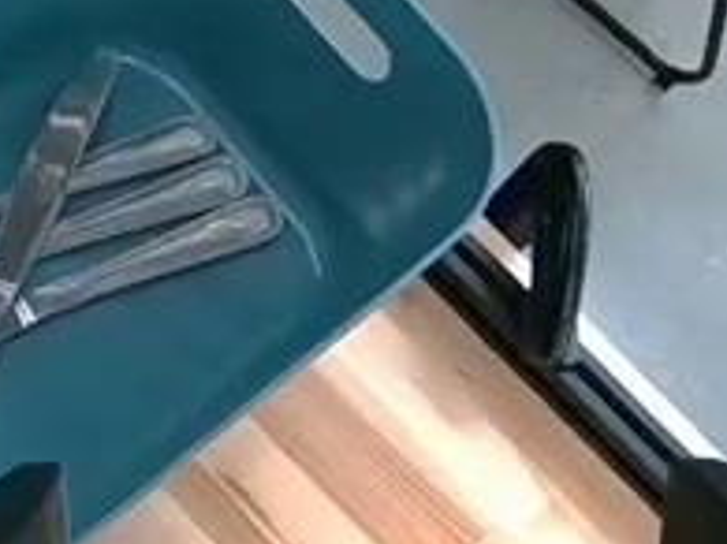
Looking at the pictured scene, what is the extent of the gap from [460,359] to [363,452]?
5.9 cm

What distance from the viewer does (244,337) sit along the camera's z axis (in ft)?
1.51

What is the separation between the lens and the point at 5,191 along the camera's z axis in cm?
45.2

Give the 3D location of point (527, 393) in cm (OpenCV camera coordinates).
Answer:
(6.6, 5.0, 49.8)

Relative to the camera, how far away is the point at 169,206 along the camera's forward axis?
18.54 inches

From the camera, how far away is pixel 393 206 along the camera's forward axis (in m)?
0.45

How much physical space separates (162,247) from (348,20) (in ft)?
0.37

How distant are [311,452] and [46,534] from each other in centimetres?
36.9

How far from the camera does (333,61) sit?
0.44 meters

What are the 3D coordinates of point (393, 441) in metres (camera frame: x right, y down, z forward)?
(0.011, 0.066, 0.470)

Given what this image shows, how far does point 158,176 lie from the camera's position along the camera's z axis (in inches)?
18.67

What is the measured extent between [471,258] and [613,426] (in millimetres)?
88

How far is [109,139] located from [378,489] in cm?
17.2

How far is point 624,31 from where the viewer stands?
1.78m

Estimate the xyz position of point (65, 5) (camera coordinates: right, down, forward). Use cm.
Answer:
(-11.4, -10.2, 45.5)

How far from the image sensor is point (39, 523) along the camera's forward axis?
0.295 ft

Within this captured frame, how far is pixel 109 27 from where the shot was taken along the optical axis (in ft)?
1.56

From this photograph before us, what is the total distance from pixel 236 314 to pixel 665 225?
1.30 metres
